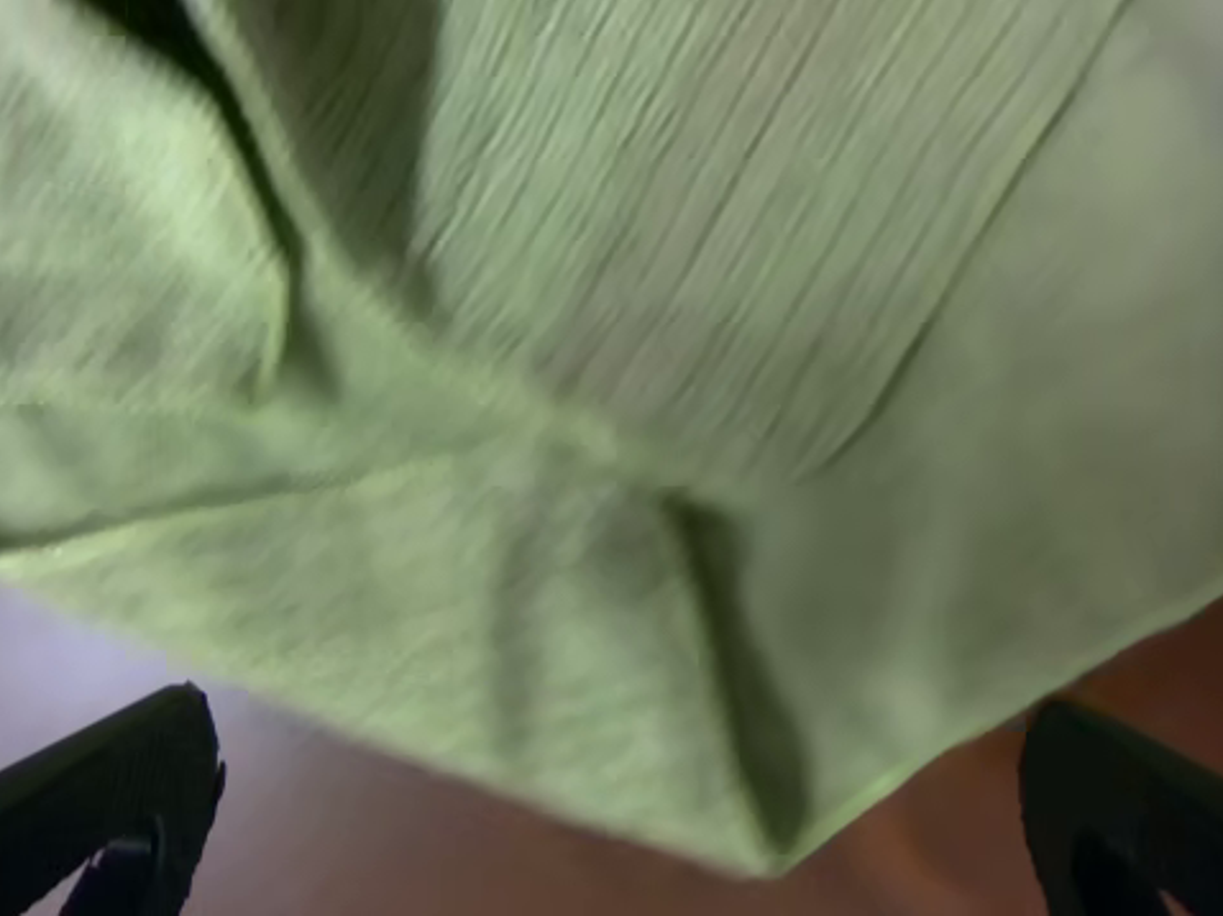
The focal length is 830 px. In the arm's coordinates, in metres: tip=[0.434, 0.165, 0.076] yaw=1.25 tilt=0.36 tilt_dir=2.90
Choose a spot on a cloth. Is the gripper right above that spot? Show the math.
Cloth: pixel (643, 433)
Where the gripper would land: (622, 586)
Offset right in the picture ~ 0.005 m
Offset up in the picture ~ 0.033 m
Picture right, in the arm's axes = (cos(yaw), sin(yaw)) = (cos(1.25), sin(1.25)) = (0.315, 0.949)
Picture up, in the arm's axes = (-sin(yaw), cos(yaw)) = (-0.949, 0.315)
Move = offset right * picture right + offset up * picture up = 0.005 * (0.315, 0.949) + 0.033 * (-0.949, 0.315) = (-0.030, 0.015) m
New position = tip + move = (0.434, 0.165) + (-0.030, 0.015) = (0.404, 0.180) m
Length of the move = sqrt((-0.030)**2 + 0.015**2) = 0.034 m
Lined up (within 0.02 m)? 0.034 >= 0.02, so no
